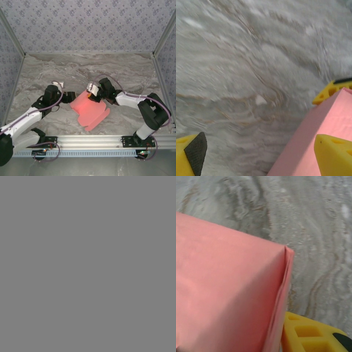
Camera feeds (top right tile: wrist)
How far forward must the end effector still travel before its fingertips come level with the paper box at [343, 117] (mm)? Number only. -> 43
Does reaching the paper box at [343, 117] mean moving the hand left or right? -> right
